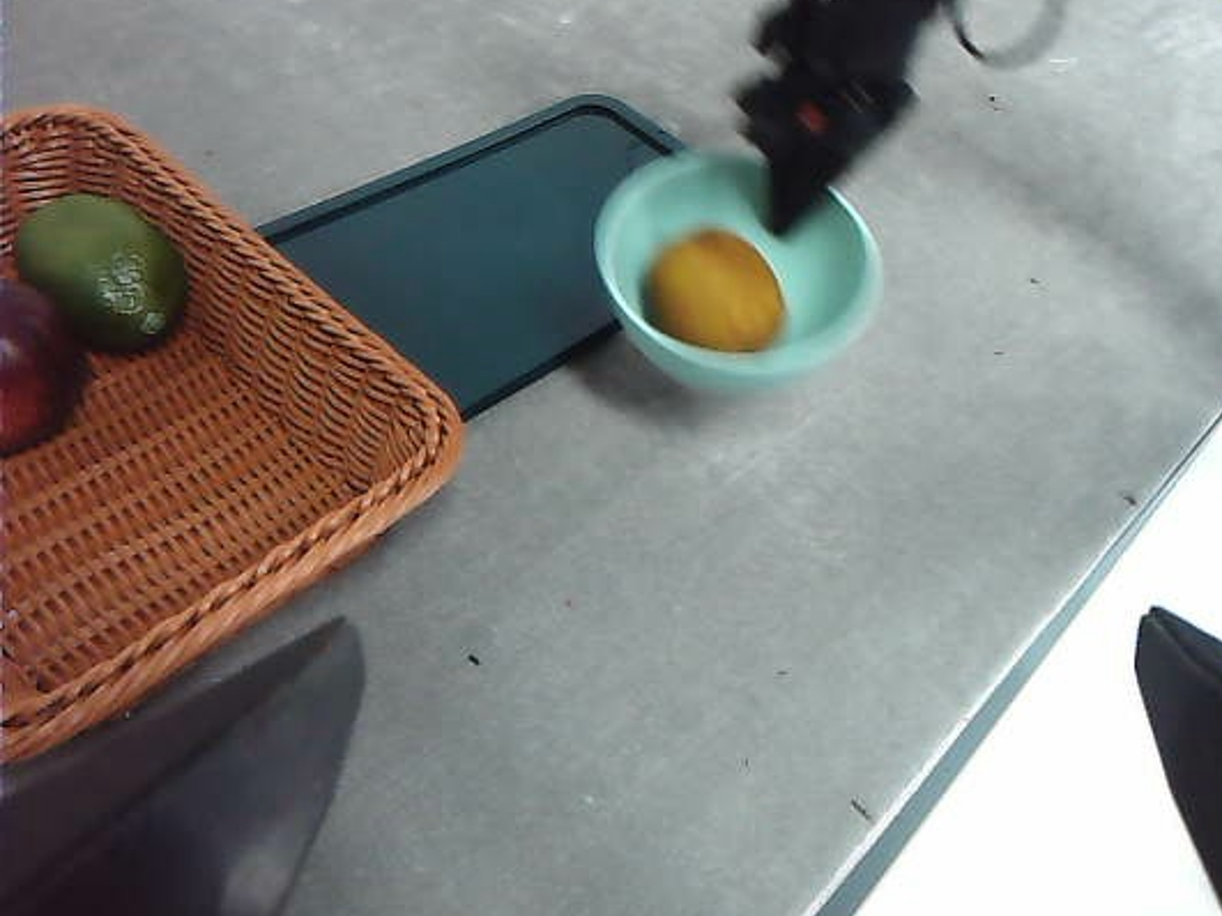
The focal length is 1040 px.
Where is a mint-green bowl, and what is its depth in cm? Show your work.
Pixel: (825, 261)
Endpoints: (695, 152), (786, 381)
Size in pixels = √((786 - 695)² + (381 - 152)²) = 246 px
Real size ≈ 12.2 cm
Distance = focal length · real size / size in pixels = 1040 · 12.2 / 246 = 51.6 cm
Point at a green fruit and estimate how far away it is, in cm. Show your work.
Pixel: (116, 279)
Endpoints: (47, 205), (164, 333)
Size in pixels = √((164 - 47)² + (333 - 205)²) = 173 px
Real size ≈ 7.3 cm
Distance = focal length · real size / size in pixels = 1040 · 7.3 / 173 = 43.9 cm
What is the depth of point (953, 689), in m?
0.434
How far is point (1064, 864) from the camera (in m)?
0.393
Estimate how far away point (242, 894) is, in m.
0.099
